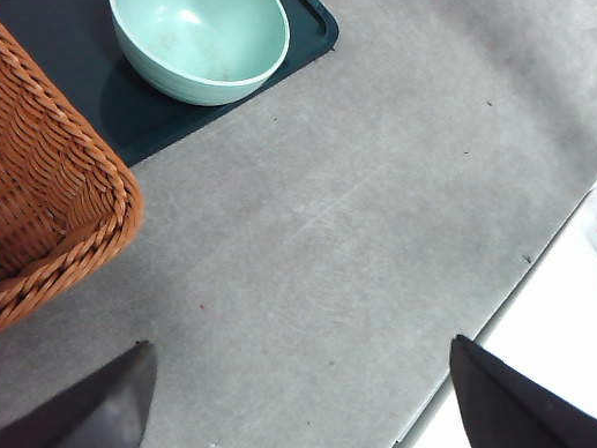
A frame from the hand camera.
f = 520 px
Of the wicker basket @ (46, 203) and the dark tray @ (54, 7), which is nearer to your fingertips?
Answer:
The wicker basket, it's closer.
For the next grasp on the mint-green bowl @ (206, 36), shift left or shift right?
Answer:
Left, judging by the image.
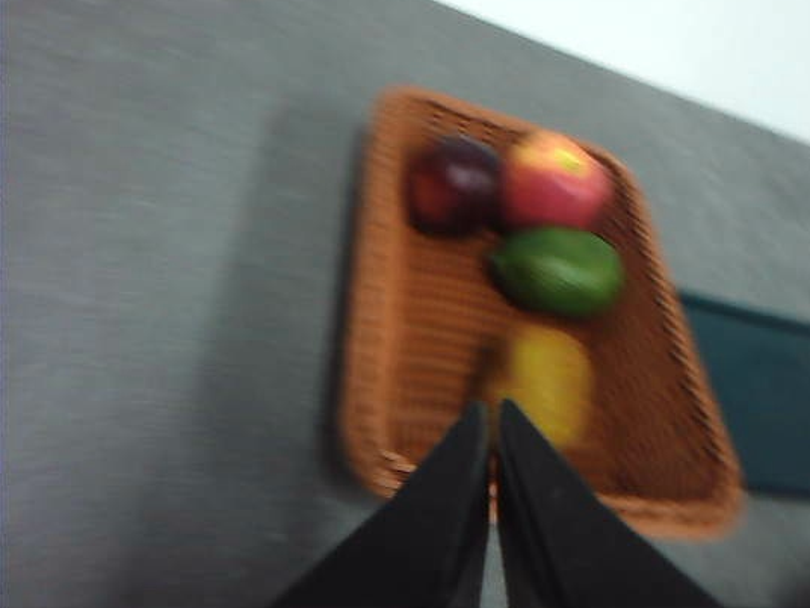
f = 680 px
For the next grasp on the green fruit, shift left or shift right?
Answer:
Right, judging by the image.
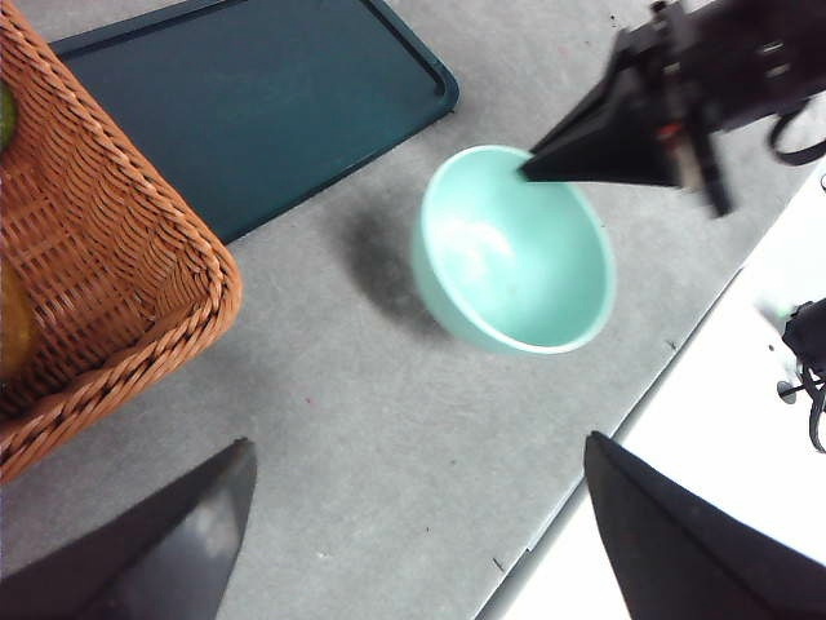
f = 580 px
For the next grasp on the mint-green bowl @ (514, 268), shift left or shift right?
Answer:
Right, judging by the image.
